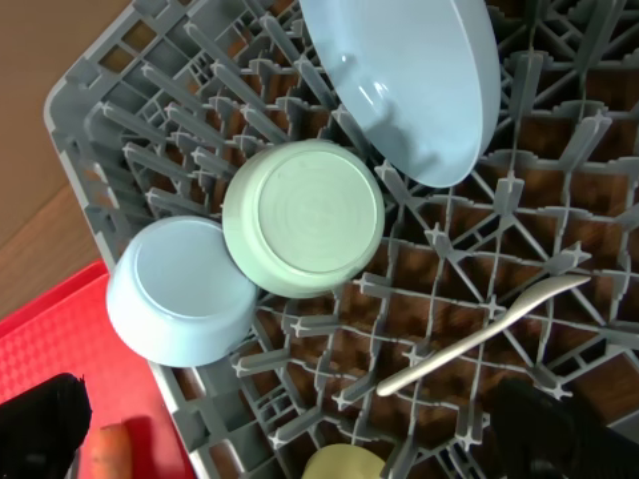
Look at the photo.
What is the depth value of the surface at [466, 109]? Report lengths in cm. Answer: The camera is 23.2 cm from the surface at [466, 109].
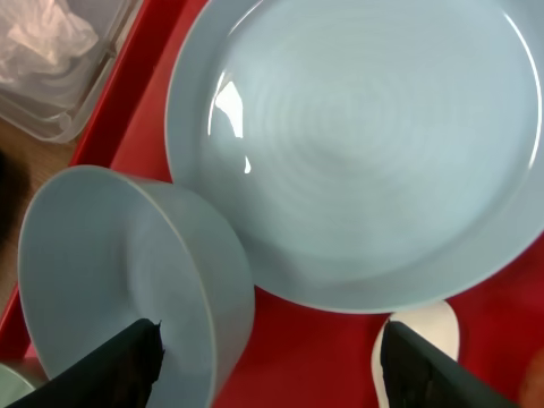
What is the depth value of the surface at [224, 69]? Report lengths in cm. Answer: The camera is 20.4 cm from the surface at [224, 69].
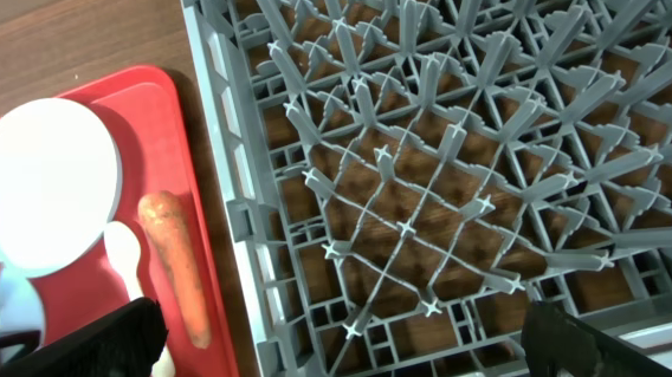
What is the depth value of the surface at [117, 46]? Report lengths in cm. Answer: The camera is 42.5 cm from the surface at [117, 46].
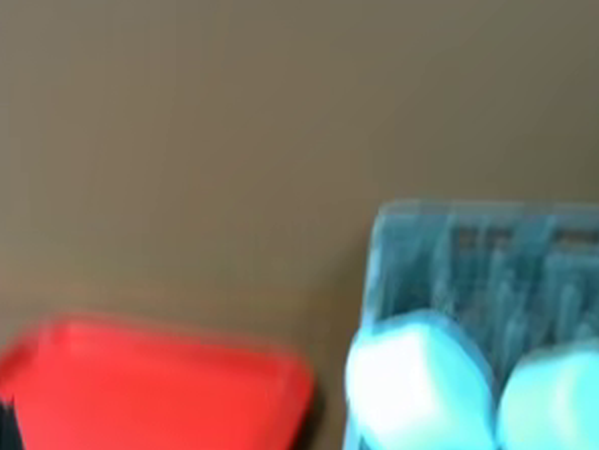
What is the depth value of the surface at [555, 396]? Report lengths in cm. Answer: The camera is 38.2 cm from the surface at [555, 396].
